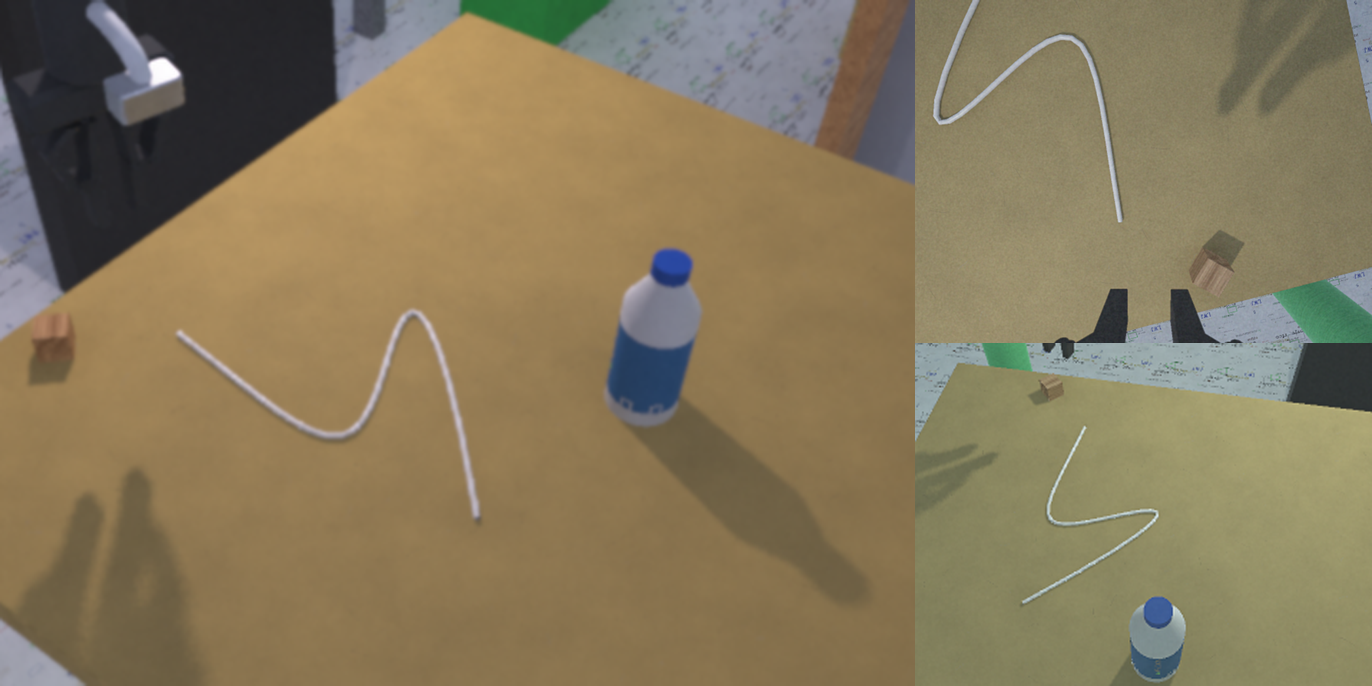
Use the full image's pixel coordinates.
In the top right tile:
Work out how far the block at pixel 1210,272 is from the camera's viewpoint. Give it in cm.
Approximately 26.9 centimeters

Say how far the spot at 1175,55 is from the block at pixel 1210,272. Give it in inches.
Approximately 8.4 inches

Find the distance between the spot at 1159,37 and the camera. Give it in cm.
Approximately 27.5 centimeters

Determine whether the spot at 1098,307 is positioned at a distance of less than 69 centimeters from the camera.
Yep

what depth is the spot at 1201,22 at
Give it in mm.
Approximately 274 millimeters

